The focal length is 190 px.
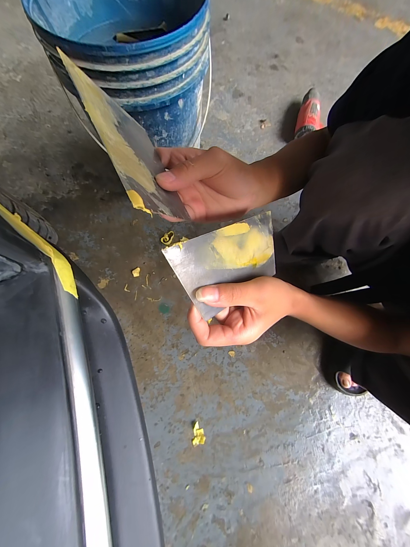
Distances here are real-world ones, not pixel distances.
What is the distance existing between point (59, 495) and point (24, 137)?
1.060 meters

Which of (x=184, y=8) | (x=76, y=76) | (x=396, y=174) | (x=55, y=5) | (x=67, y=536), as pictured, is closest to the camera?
(x=67, y=536)

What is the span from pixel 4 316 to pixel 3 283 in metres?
0.020

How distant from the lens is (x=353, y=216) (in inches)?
7.64

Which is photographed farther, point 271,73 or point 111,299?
point 271,73

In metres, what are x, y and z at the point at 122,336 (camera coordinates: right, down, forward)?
(-0.090, 0.069, 0.200)

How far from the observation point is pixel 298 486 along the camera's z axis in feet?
1.542

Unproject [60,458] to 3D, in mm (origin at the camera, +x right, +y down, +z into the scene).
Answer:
(-79, 101, 99)

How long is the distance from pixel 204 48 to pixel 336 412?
2.942 feet

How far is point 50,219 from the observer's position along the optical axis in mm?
614

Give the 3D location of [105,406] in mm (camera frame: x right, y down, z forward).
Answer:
(-93, 124, 170)

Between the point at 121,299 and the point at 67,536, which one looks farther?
the point at 121,299

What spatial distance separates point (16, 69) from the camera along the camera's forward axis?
0.804 metres

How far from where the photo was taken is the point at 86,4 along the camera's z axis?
422mm

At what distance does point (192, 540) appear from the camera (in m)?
0.437

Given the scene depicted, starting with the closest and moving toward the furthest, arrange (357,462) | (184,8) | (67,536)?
(67,536) < (184,8) < (357,462)

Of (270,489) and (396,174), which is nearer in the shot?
(396,174)

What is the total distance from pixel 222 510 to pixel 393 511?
43.5cm

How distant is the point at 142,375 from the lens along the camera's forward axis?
50.0cm

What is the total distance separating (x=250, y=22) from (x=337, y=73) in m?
0.532

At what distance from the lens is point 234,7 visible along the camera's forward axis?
97.2cm

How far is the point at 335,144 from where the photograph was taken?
0.733 feet

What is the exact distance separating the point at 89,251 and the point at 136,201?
0.563m
